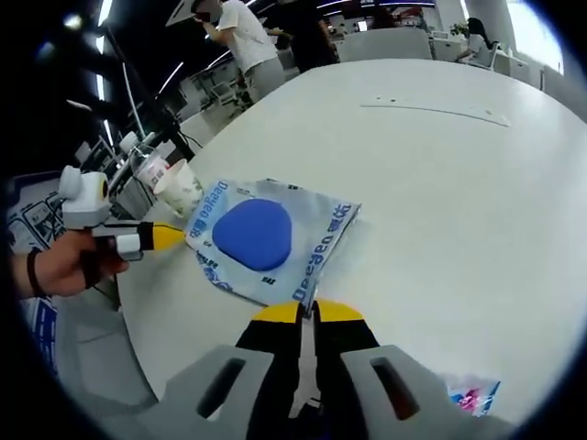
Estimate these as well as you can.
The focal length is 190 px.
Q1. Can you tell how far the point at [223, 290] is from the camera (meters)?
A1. 0.173 meters.

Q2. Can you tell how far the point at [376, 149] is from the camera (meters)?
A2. 0.220 meters.

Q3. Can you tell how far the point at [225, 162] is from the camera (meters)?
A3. 0.364 meters.

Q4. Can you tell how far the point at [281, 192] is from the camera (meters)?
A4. 0.208 meters.

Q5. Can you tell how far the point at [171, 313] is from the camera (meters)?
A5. 0.175 meters.

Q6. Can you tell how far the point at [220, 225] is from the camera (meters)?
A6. 0.218 meters.

